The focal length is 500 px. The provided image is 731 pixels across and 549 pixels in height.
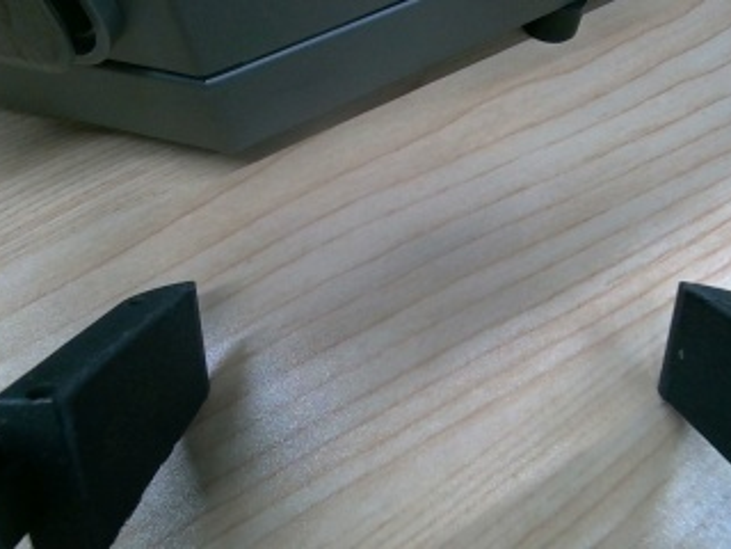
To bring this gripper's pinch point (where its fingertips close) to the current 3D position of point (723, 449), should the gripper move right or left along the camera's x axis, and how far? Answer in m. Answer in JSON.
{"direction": "right", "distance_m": 0.018}

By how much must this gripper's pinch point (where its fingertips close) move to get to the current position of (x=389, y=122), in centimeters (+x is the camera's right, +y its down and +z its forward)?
(-0.9, -3.2, -3.3)

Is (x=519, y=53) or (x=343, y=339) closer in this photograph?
(x=343, y=339)

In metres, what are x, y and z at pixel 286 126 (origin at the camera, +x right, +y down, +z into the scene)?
(-0.011, -0.021, 0.072)

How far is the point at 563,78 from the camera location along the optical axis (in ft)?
0.275

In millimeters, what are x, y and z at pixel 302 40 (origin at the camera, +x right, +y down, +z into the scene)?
(-8, -30, 63)

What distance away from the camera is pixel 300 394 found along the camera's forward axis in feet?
0.190

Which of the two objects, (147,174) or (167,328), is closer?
(167,328)

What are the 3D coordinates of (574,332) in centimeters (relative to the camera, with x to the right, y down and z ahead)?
(2.6, 0.7, 6.0)

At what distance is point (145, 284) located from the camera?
6.7cm

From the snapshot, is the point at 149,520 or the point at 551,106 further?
the point at 551,106

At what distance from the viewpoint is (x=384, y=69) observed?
7.4 cm

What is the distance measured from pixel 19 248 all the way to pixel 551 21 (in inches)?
3.65

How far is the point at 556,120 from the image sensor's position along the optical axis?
79 mm

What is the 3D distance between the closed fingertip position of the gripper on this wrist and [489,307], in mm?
51

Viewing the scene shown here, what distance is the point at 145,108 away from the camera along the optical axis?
6.8 cm

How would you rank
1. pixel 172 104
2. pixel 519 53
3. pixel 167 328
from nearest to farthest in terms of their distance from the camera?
pixel 167 328 → pixel 172 104 → pixel 519 53

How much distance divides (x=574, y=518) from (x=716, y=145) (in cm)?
6.1

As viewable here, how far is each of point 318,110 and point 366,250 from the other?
0.073 ft

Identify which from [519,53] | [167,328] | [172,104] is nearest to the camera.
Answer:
[167,328]

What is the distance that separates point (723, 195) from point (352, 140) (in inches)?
2.19

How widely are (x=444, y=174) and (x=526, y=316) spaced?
0.025 metres

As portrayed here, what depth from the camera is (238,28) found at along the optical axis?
57mm

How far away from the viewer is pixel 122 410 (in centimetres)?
3.7

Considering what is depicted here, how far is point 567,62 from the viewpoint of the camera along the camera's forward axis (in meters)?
0.086

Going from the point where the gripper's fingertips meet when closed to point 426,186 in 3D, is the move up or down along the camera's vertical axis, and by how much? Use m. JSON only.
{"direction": "up", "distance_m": 0.021}
